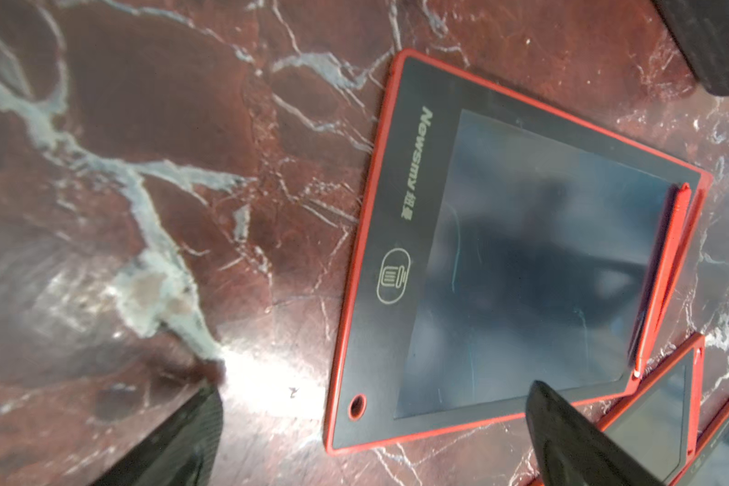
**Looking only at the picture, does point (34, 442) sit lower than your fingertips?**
Yes.

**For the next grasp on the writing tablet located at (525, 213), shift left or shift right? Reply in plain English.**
To line up with the writing tablet located at (525, 213), the gripper must shift right.

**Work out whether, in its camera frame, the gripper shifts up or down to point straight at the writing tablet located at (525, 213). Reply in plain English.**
To aim directly at the writing tablet located at (525, 213), the end effector must shift, in its own camera frame, up.

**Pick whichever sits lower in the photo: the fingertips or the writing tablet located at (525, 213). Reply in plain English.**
In the photo, the fingertips appear lower than the writing tablet located at (525, 213).

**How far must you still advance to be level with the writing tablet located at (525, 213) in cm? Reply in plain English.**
Measured along the approach axis, the fingertips are short of the writing tablet located at (525, 213) by 6.0 cm.

